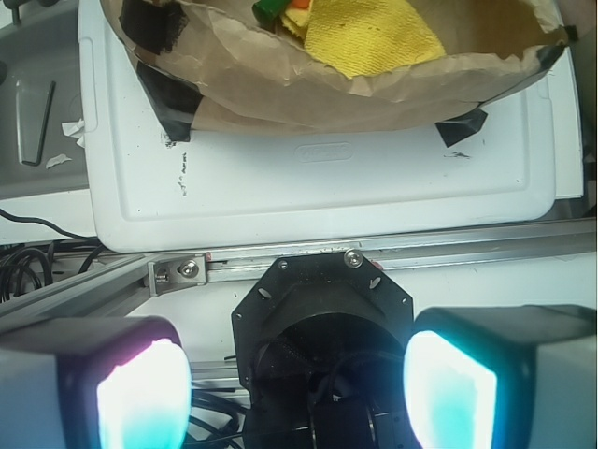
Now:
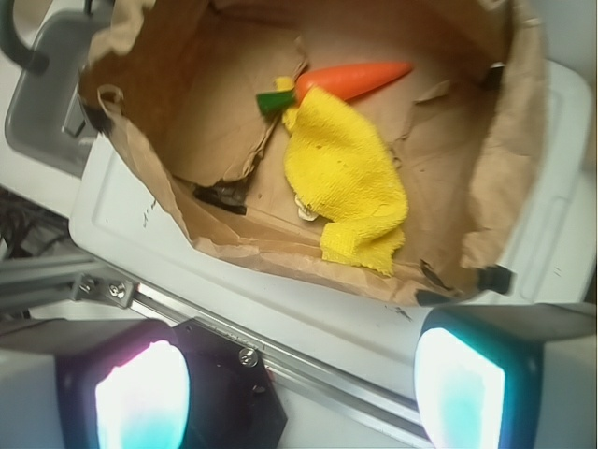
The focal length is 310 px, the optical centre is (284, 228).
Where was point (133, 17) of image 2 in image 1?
out of view
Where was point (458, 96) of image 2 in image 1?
out of view
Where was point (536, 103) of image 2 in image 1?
out of view
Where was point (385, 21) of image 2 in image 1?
out of view
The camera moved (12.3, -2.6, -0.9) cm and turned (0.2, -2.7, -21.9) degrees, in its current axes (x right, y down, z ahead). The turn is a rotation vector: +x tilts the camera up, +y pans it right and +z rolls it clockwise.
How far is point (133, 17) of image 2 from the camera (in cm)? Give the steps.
Same point in image 1: out of view, so can't triangulate
Depth by eye ~ 16.5 cm
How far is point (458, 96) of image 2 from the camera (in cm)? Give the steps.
Same point in image 1: out of view, so can't triangulate
Depth by eye ~ 24.7 cm
